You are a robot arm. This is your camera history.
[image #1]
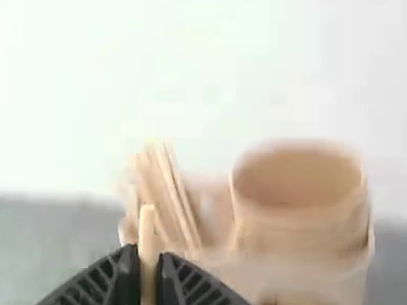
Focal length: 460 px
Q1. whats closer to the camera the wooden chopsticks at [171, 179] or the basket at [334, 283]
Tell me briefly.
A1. I'd say the basket.

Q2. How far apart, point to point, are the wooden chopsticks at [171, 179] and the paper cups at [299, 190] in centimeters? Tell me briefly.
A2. approx 8.6 cm

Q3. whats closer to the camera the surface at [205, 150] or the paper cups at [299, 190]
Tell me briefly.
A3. The paper cups at [299, 190] is nearer the lens.

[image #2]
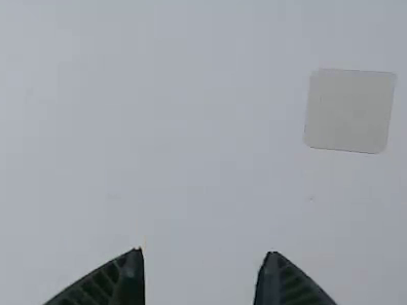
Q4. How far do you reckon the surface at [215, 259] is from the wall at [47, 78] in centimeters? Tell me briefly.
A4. Close to 21.4 cm.

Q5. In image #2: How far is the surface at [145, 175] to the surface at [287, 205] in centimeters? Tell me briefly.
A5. Roughly 12.1 cm.

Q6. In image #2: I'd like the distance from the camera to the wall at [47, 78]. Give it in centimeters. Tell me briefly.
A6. 40.5 cm, roughly.

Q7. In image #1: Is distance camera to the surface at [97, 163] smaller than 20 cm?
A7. No.

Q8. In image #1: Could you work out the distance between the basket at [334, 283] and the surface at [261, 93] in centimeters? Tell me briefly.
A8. 26.1 cm

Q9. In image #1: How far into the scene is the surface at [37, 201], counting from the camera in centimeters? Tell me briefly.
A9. Estimated at 60.5 cm.

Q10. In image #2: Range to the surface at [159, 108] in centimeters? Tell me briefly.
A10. Maybe 38.8 cm.

